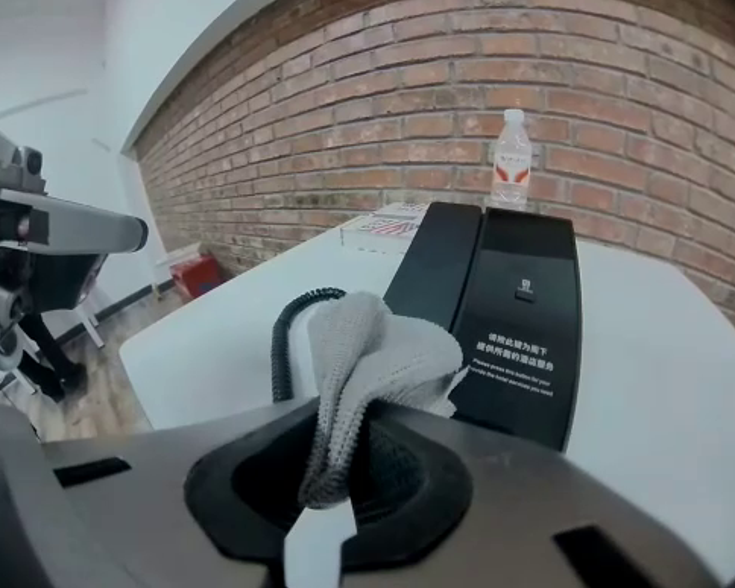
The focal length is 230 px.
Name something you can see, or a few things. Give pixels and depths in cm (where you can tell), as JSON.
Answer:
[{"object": "cord", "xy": [283, 347]}, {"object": "phone", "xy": [515, 315], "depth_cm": 12.2}, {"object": "cloth", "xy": [372, 353]}]

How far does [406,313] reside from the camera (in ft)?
0.476

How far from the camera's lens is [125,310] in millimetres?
1539

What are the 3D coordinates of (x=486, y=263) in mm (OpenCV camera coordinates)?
(81, -20, 148)

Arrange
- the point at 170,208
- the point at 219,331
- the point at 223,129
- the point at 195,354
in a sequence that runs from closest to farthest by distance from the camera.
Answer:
the point at 195,354 < the point at 219,331 < the point at 223,129 < the point at 170,208

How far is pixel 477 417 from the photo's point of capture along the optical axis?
9.8 centimetres

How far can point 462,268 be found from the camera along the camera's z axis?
152 millimetres

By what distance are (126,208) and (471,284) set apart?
8.857ft

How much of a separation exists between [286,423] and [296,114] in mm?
772

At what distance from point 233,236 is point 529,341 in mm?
1206

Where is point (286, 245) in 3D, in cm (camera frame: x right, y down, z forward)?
(-31.5, -19.1, 84.3)

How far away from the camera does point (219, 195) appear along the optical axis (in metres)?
0.902

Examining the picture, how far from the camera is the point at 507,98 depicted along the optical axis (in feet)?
1.124

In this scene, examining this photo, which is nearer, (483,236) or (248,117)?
(483,236)

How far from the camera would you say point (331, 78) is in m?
0.457

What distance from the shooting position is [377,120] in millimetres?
479

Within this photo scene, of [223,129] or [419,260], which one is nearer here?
[419,260]

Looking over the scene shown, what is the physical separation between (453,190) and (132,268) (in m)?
2.720
